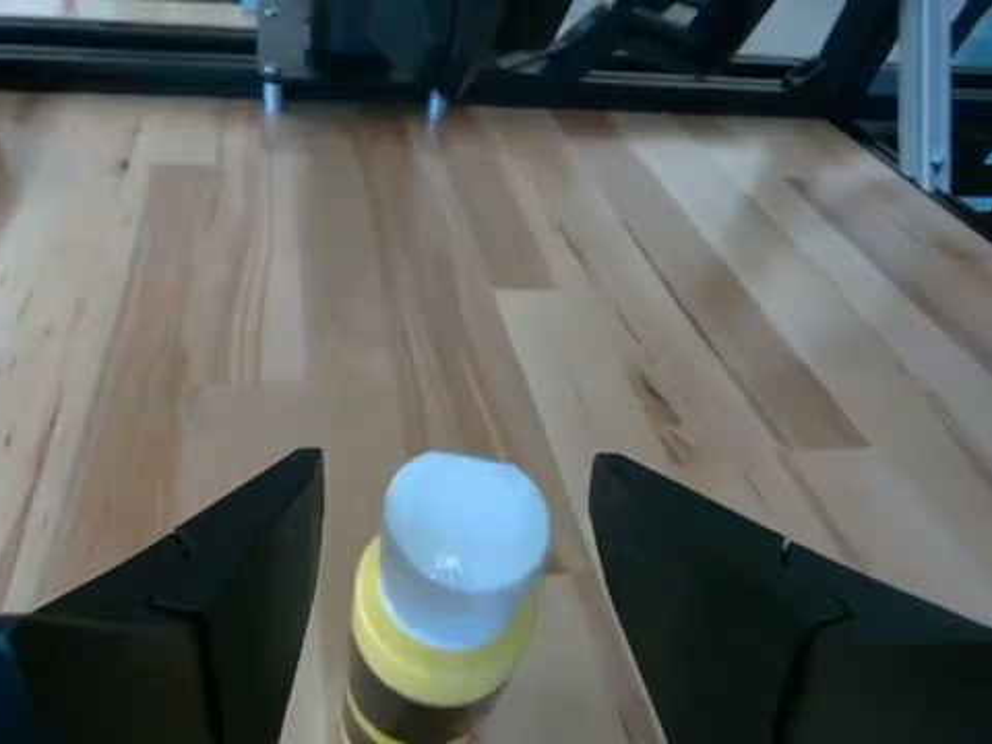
Fingers open to 6 centimetres. Is the white cap at column 463, row 507 narrow enough for them? Return JSON. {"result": true}
Hey, the place where the bottle at column 449, row 569 is: how would the white cap at column 463, row 507 have to move to get there, in the camera's left/right, up/down and forward/back? (Unit: cm) Count right and up and forward as positive. Return JSON. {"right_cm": -0.3, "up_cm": -0.9, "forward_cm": -0.5}
